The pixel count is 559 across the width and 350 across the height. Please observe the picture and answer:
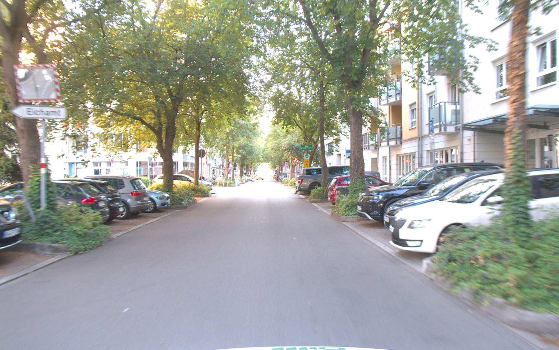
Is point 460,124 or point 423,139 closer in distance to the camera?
point 460,124

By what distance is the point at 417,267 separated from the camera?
8079mm

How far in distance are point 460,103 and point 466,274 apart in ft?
56.2

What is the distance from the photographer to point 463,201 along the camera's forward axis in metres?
8.71

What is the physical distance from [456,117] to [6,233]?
19.2 m

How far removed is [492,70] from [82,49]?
50.6 ft

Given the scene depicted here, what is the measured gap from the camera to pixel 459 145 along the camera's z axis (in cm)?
2281

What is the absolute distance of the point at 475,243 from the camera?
22.1ft

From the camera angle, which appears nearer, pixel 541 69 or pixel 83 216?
pixel 83 216

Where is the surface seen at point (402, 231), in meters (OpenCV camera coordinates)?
(2.23, 1.05, 8.82)

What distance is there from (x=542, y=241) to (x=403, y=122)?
2664 centimetres

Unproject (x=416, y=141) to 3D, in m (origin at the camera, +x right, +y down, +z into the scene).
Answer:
(8.11, -1.79, 28.85)

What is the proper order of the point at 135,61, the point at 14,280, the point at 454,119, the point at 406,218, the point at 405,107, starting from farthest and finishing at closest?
the point at 405,107 → the point at 454,119 → the point at 135,61 → the point at 406,218 → the point at 14,280

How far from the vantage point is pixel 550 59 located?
17042mm

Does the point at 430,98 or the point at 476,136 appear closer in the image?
the point at 476,136

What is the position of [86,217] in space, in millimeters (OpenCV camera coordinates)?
(-4687, 1020, 11145)

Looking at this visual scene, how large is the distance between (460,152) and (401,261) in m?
15.8

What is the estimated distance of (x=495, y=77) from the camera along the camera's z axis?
19.2m

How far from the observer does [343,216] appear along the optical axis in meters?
15.9

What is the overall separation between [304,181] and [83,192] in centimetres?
2003

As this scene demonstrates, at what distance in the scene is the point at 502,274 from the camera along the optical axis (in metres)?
5.27

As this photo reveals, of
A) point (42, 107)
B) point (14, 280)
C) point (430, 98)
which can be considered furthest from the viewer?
point (430, 98)

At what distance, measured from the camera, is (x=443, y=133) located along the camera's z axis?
23278 mm
